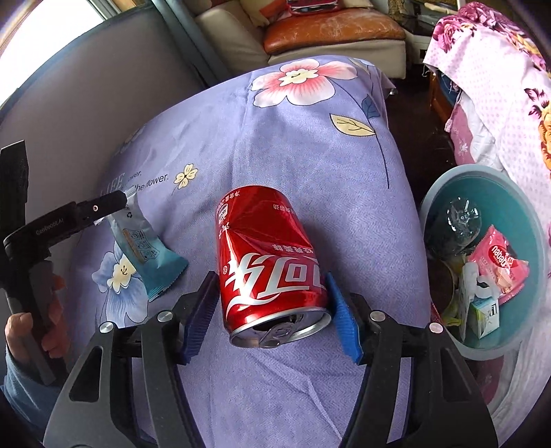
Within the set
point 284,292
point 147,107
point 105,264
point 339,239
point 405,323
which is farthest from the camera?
point 147,107

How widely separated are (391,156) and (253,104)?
19.9cm

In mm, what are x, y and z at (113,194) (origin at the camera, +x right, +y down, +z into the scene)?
(-154, -27, 162)

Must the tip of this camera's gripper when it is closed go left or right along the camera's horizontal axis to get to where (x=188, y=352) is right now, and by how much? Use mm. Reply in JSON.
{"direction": "left", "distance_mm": 33}

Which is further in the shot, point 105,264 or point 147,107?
point 147,107

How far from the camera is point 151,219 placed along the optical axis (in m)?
0.255

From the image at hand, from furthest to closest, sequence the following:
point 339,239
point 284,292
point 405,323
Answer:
point 339,239 > point 405,323 > point 284,292

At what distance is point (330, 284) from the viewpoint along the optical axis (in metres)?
0.106

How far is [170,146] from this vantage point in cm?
31.4

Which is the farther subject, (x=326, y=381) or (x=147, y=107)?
(x=147, y=107)

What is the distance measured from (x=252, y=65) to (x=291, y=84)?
0.745 metres

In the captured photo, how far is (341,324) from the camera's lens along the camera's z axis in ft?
0.285

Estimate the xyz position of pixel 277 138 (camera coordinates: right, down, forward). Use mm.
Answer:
(5, -93, 222)

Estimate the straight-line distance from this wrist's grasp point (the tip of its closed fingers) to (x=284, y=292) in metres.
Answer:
0.038

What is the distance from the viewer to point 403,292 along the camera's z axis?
4.80 inches

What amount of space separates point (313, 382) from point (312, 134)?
0.738 feet

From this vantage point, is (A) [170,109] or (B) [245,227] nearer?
(B) [245,227]

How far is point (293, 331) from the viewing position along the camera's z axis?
0.348ft

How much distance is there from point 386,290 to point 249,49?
99.6cm

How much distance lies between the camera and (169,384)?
4.2 cm

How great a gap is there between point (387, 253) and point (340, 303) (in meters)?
0.070

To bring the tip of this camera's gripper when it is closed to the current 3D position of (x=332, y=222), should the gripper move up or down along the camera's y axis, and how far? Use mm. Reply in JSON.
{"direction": "up", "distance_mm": 37}

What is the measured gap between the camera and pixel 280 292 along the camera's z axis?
0.091 m

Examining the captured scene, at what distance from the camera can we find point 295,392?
117 mm

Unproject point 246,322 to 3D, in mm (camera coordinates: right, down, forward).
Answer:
(-12, 45, 87)

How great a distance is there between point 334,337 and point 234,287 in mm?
83

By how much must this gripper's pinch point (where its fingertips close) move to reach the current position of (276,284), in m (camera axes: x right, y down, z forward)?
(0.001, -0.008, -0.036)
